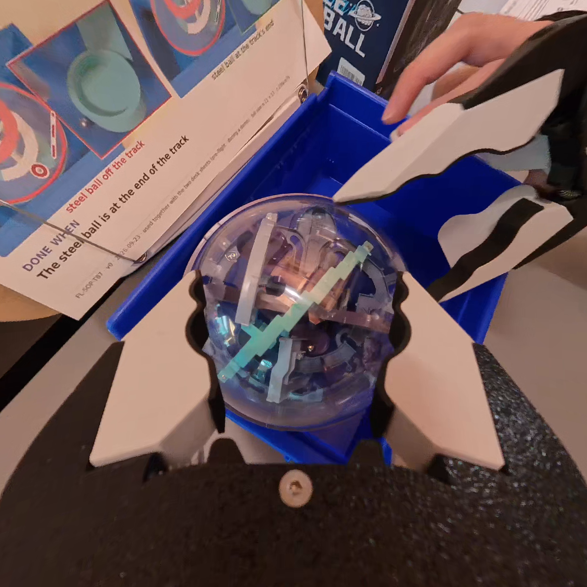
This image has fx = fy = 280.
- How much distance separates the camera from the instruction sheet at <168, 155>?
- I'd say 17.5 centimetres.
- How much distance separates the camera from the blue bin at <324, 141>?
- I'd say 30.4 centimetres.
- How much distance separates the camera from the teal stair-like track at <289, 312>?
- I'd say 13.1 centimetres.
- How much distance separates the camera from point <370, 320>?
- I'd say 14.1 centimetres.
